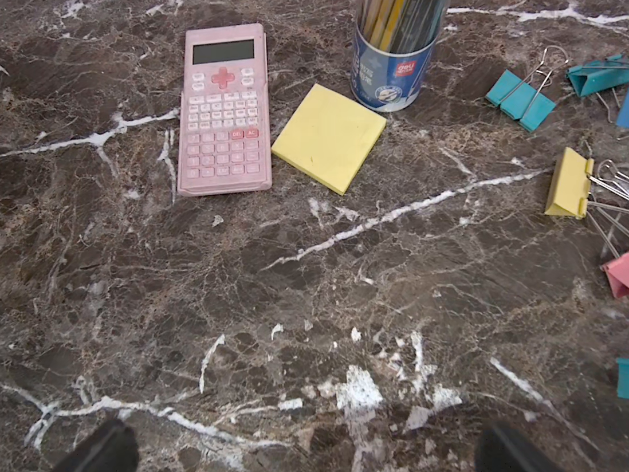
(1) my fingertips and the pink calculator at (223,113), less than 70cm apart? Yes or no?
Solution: Yes.
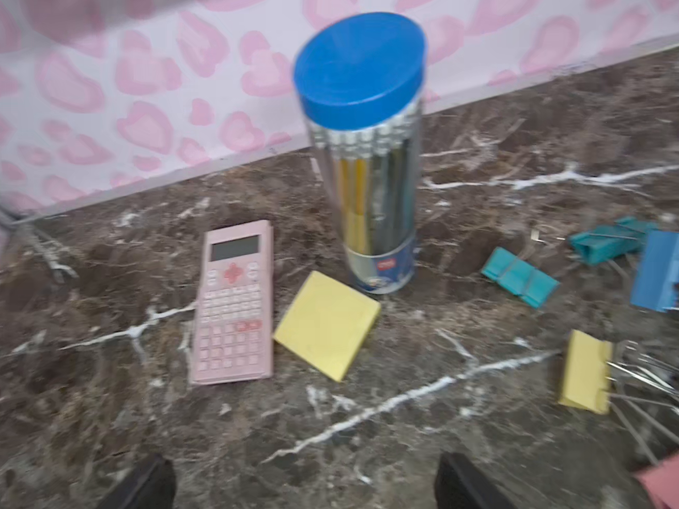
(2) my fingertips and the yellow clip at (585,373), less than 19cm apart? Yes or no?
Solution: No.
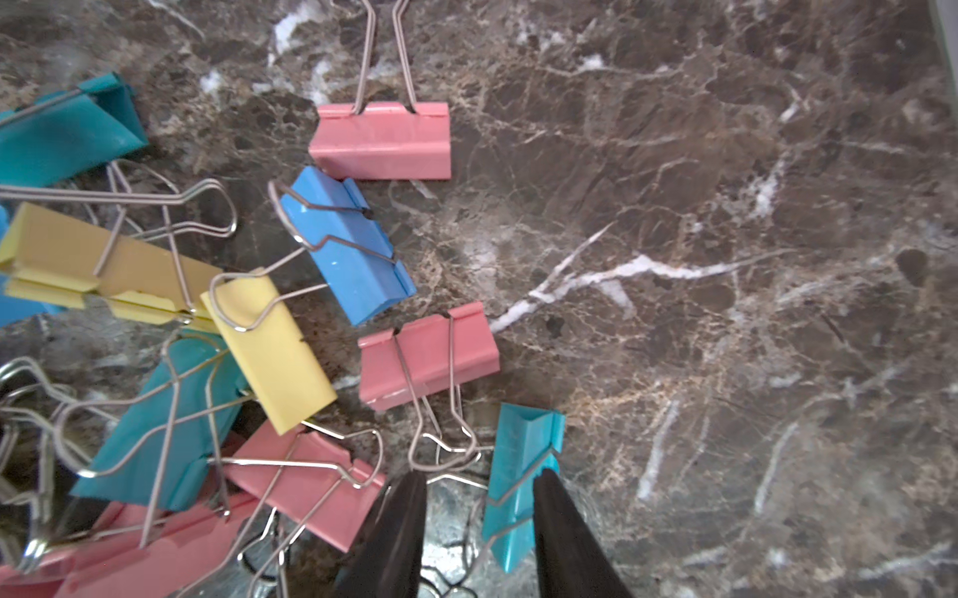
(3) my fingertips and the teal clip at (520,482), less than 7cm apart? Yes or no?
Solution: Yes.
